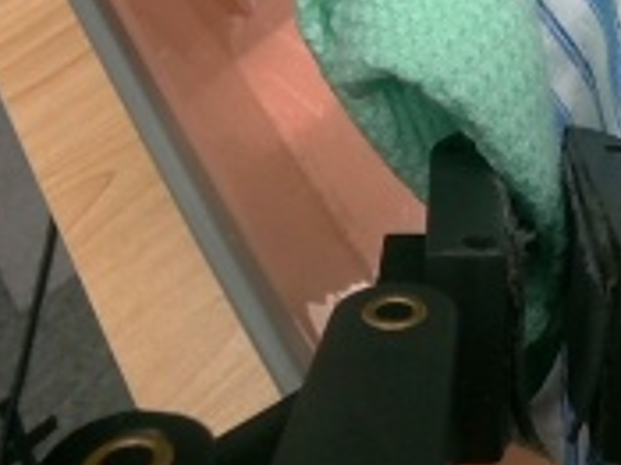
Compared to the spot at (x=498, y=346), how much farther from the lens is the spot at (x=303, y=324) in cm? 6.2
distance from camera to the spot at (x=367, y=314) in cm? 7.4
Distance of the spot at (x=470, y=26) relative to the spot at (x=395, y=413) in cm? 5.2
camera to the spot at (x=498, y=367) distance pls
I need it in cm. 8.1
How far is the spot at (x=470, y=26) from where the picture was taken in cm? 9.2
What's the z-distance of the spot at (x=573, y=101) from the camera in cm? 10.1
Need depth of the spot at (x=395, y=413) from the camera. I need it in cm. 6.2
